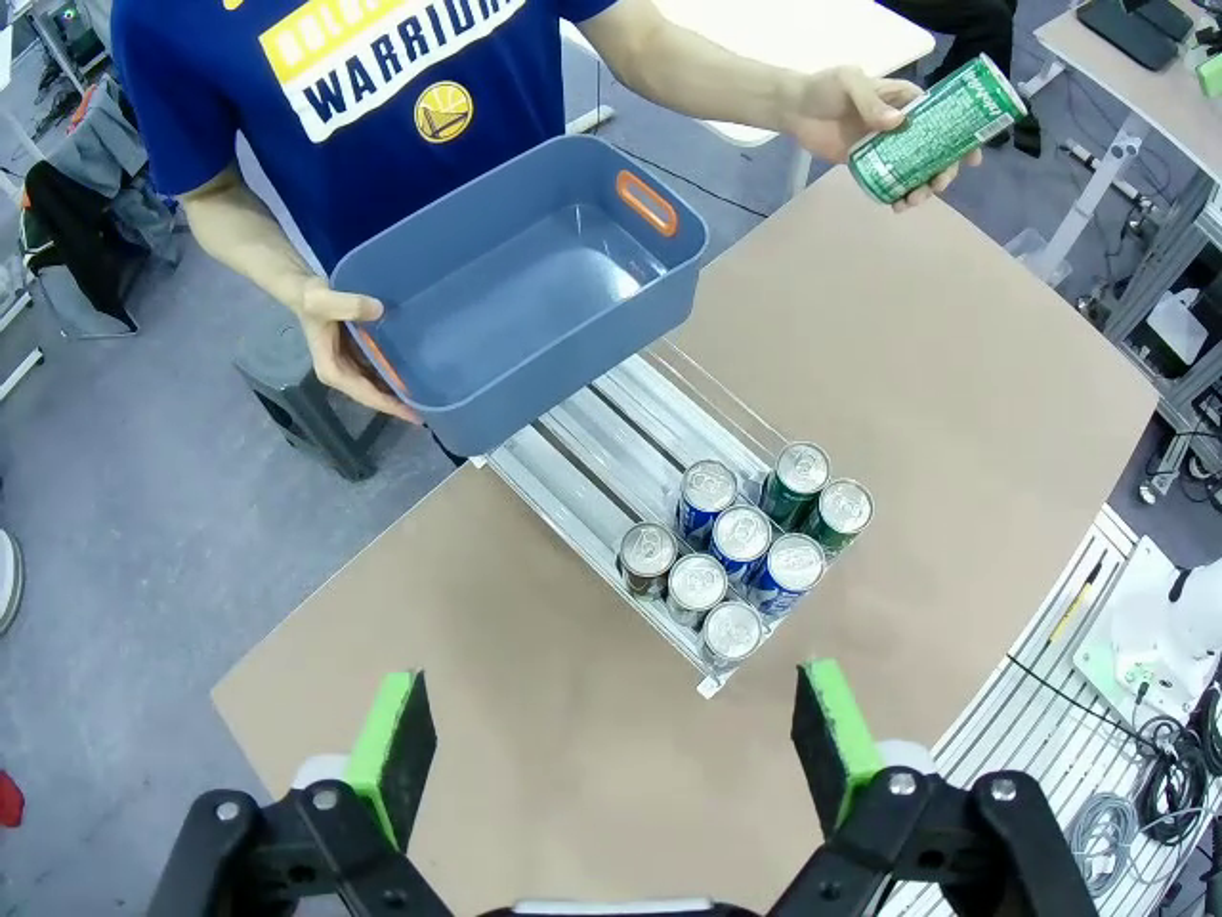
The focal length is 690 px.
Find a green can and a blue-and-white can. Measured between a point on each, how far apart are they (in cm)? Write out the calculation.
Green can: at (842, 514), depth ≈ 59.2 cm
Blue-and-white can: at (795, 564), depth ≈ 57.9 cm
Difference in the image plane ≈ 6.3 cm
Depth difference = 59.2 − 57.9 = 1.3 cm
Total distance = √(difference in the image plane² + depth difference²) = √(6.3² + 1.3²) = 6.4 cm
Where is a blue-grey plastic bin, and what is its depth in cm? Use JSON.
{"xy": [548, 268], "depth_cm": 64.5}
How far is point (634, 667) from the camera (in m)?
0.692
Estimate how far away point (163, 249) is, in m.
2.022
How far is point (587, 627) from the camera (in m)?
0.710
